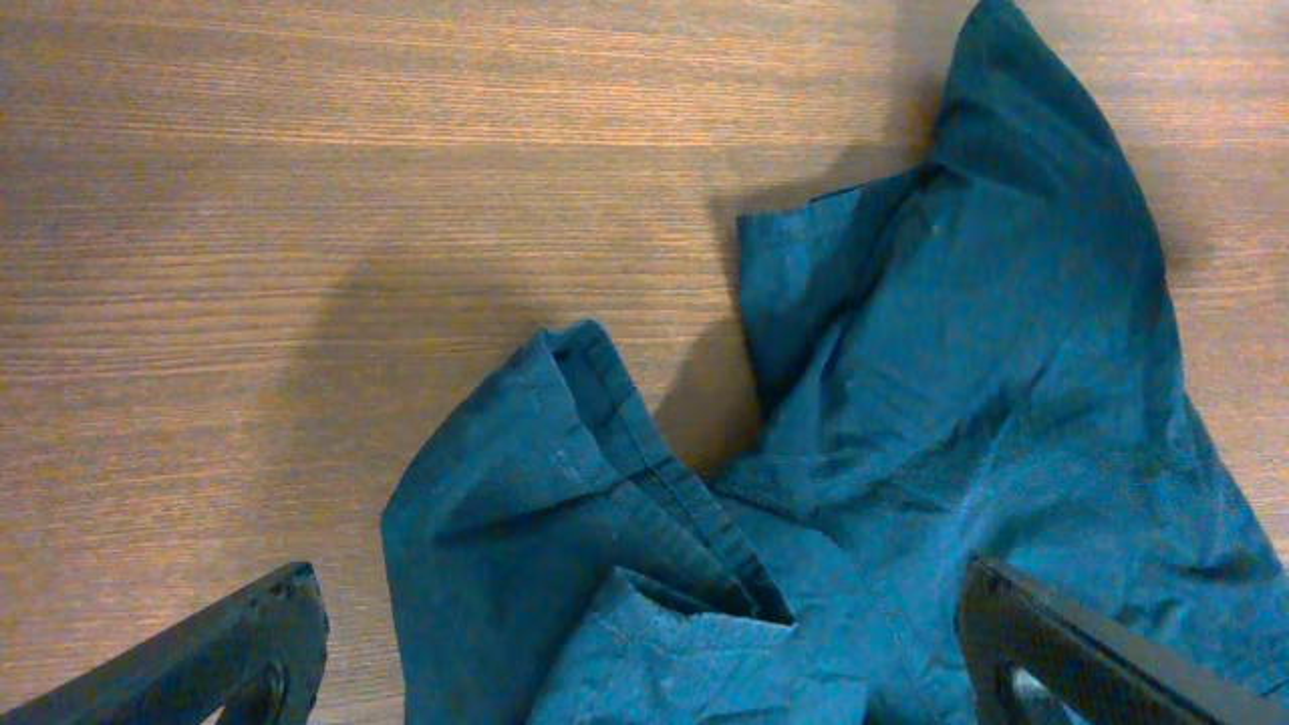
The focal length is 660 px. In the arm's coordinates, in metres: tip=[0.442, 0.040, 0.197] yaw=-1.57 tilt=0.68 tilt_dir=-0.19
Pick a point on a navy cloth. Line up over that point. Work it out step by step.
Navy cloth: at (625, 593)
Where the gripper would land: (578, 541)
Offset right in the image ≈ 0.010 m
Offset up in the image ≈ -0.011 m
Image right, in the arm's axes = (cos(yaw), sin(yaw)) = (cos(-1.57), sin(-1.57)) = (0.001, -1.000)
Image up, in the arm's axes = (-sin(yaw), cos(yaw)) = (1.000, 0.001)
Move = offset right × image right + offset up × image up = 0.010 × (0.001, -1.000) + (-0.011) × (1.000, 0.001) = (-0.011, -0.010) m
Target = tip + move = (0.442, 0.040) + (-0.011, -0.010) = (0.431, 0.030) m
Length of the move = √((-0.011)² + (-0.010)²) = 0.015 m
Lined up before the move (within 0.02 m)? 0.015 < 0.02, so yes
